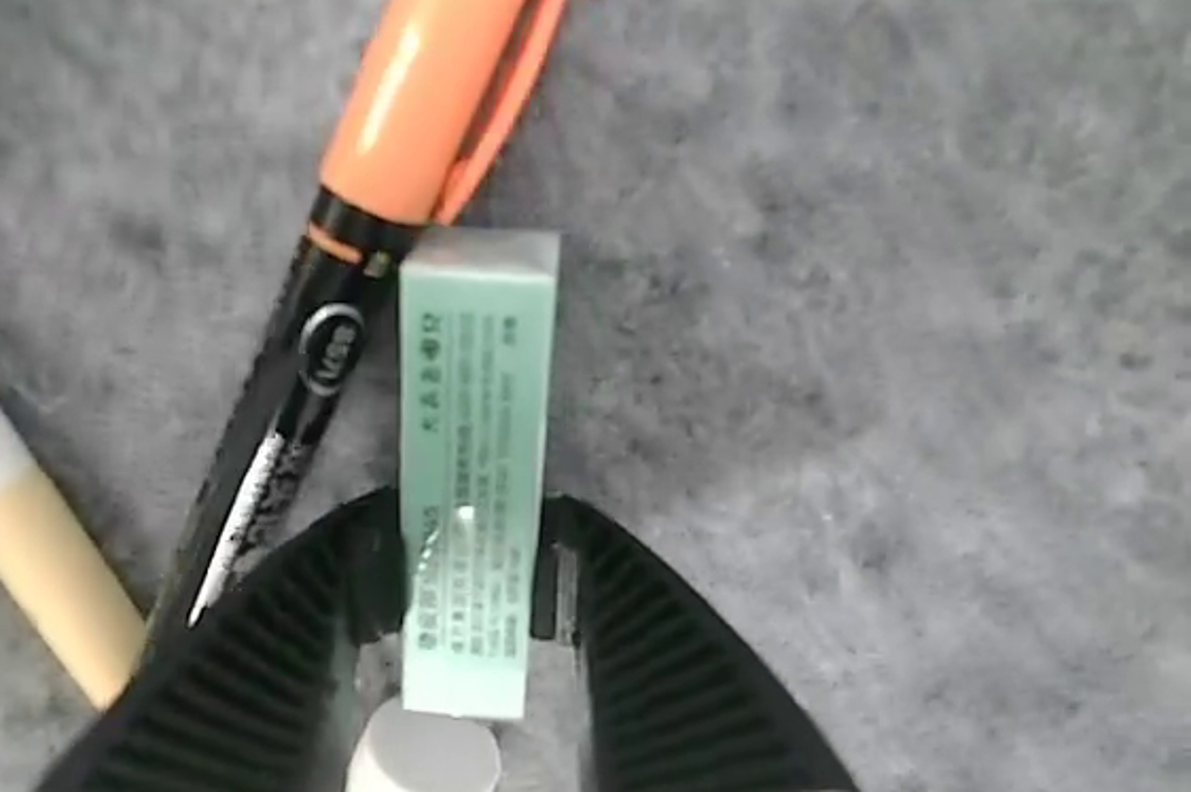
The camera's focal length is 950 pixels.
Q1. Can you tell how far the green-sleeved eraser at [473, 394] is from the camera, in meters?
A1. Approximately 0.109 meters.

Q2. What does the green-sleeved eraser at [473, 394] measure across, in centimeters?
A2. That'd be about 1.7 centimeters.

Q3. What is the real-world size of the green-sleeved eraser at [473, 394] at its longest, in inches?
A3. I make the green-sleeved eraser at [473, 394] about 2.4 inches.

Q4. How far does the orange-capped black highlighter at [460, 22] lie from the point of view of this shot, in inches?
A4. Maybe 3.8 inches.

